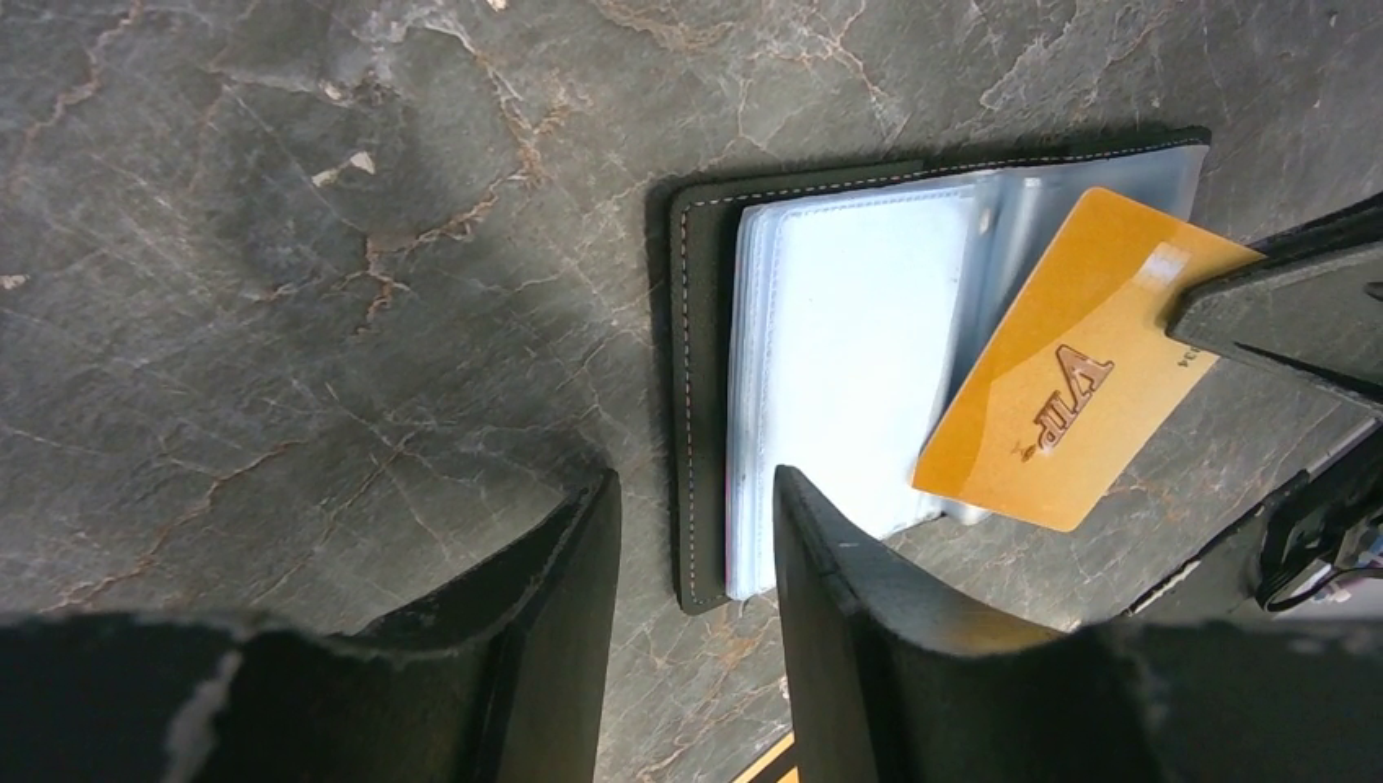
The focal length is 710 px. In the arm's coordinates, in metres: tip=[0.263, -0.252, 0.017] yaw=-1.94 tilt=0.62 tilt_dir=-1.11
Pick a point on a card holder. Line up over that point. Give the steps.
Card holder: at (708, 204)
Spot straight below the gripper: (684, 471)
Offset right in the picture ~ 0.005 m
Offset up in the picture ~ 0.057 m
Picture right, in the arm's axes = (cos(yaw), sin(yaw)) = (cos(-1.94), sin(-1.94)) = (-0.361, -0.933)
Picture up, in the arm's axes = (-sin(yaw), cos(yaw)) = (0.933, -0.361)
Move = offset right * picture right + offset up * picture up = 0.005 * (-0.361, -0.933) + 0.057 * (0.933, -0.361) = (0.051, -0.025) m
Goal = tip + move = (0.263, -0.252) + (0.051, -0.025) = (0.314, -0.277) m
Distance to move = sqrt(0.051**2 + (-0.025)**2) = 0.057 m
Lined up already (within 0.02 m)? 0.057 >= 0.02, so no
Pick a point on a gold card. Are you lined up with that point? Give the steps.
Gold card: at (1082, 376)
Spot straight below the gripper: (684, 471)
Offset right in the picture ~ 0.100 m
Offset up in the picture ~ 0.011 m
Picture right, in the arm's axes = (cos(yaw), sin(yaw)) = (cos(-1.94), sin(-1.94)) = (-0.361, -0.933)
Picture up, in the arm's axes = (-sin(yaw), cos(yaw)) = (0.933, -0.361)
Move = offset right * picture right + offset up * picture up = 0.100 * (-0.361, -0.933) + 0.011 * (0.933, -0.361) = (-0.026, -0.097) m
Goal = tip + move = (0.263, -0.252) + (-0.026, -0.097) = (0.237, -0.349) m
Distance to move = sqrt((-0.026)**2 + (-0.097)**2) = 0.100 m
Lined up (within 0.02 m)? 0.100 >= 0.02, so no
